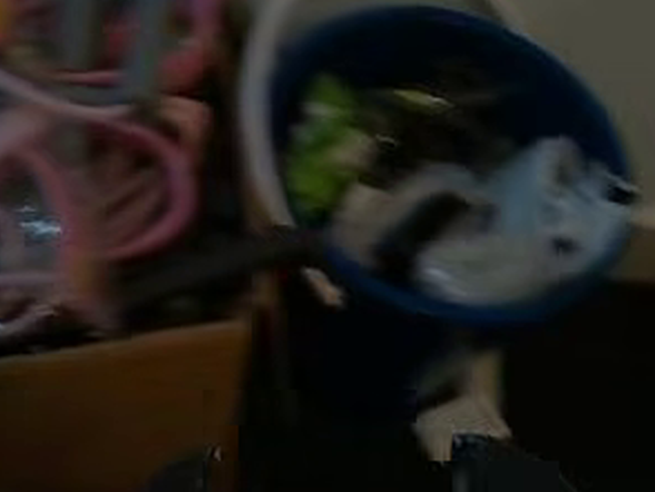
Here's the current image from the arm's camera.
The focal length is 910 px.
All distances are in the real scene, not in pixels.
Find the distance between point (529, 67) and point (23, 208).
43.9 centimetres
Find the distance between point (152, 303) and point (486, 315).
25.2 centimetres
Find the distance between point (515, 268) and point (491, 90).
16.4 centimetres
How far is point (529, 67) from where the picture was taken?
79.3 centimetres
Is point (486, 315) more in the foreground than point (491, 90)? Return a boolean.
true
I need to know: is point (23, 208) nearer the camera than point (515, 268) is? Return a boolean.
true
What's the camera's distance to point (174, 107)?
65.9 centimetres
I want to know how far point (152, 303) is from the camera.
59.1 centimetres
